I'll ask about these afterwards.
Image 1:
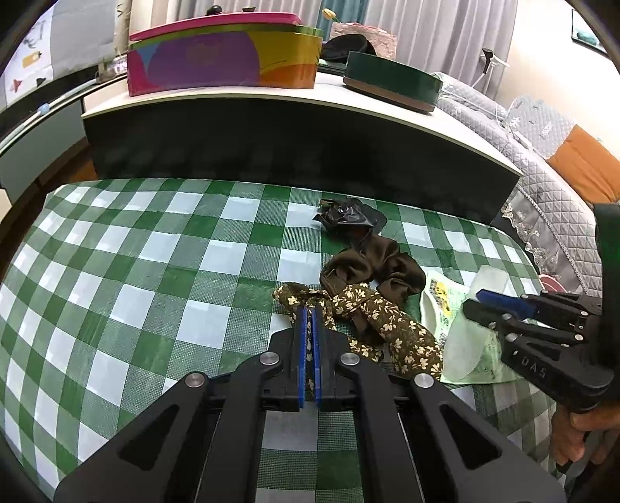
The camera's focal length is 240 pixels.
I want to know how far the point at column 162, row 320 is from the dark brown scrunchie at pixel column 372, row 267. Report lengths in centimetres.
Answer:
15.3cm
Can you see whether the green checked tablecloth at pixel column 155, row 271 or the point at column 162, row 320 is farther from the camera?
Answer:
The green checked tablecloth at pixel column 155, row 271
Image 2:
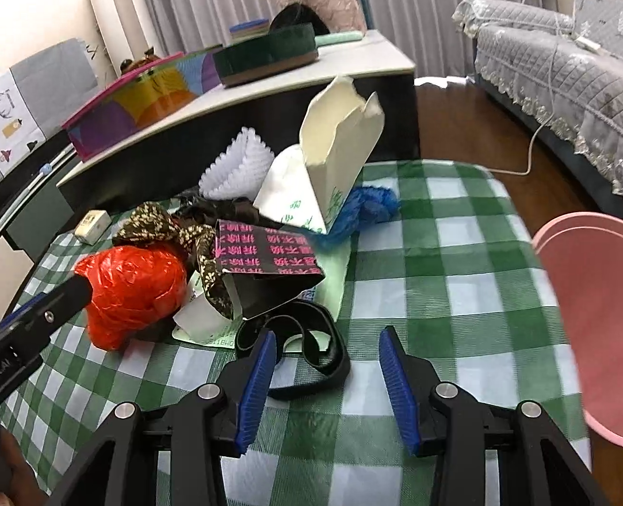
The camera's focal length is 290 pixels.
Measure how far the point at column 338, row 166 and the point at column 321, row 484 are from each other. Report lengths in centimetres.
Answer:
16.0cm
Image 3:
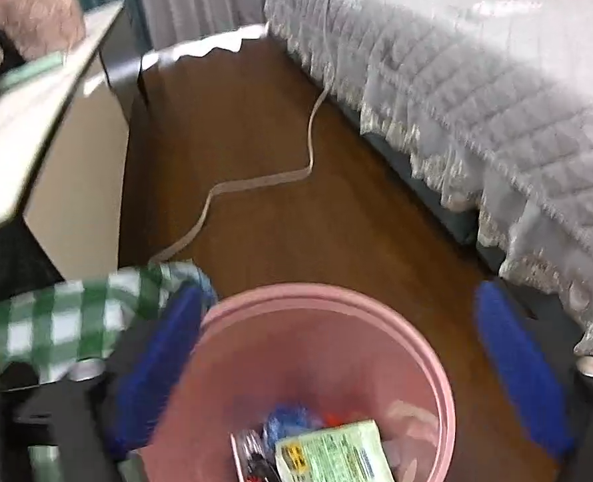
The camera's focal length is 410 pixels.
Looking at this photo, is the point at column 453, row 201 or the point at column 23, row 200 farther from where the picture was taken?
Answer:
The point at column 453, row 201
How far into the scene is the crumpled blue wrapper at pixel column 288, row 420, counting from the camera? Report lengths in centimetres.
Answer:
45.0cm
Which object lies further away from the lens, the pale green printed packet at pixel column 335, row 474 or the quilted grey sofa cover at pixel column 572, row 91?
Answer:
The pale green printed packet
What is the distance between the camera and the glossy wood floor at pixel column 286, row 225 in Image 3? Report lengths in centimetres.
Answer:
83.4cm
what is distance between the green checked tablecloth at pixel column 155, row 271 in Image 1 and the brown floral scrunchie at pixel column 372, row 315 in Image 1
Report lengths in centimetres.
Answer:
15.9cm
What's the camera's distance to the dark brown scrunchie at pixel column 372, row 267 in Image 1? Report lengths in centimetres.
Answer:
17.1cm
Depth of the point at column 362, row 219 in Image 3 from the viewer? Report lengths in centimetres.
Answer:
80.8cm
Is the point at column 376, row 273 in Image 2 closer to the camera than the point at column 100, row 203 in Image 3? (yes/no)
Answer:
Yes
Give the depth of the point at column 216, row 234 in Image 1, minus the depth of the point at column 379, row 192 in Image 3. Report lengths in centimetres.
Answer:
-66.6cm
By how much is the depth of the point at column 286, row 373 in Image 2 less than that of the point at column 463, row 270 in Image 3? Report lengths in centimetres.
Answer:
51.8cm
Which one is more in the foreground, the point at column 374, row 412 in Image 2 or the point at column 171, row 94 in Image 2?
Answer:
The point at column 374, row 412 in Image 2
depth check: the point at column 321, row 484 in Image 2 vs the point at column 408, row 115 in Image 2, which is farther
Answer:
The point at column 408, row 115 in Image 2
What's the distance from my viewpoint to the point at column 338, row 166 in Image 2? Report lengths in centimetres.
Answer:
14.7cm
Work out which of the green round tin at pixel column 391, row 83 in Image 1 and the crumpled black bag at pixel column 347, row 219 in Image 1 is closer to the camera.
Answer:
The crumpled black bag
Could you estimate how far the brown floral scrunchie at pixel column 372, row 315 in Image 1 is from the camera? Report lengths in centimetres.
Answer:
13.5cm
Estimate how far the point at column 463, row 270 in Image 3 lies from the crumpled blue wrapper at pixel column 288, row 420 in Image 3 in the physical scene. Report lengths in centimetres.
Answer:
40.5cm
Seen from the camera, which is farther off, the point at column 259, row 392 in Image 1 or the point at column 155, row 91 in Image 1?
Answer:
The point at column 155, row 91 in Image 1
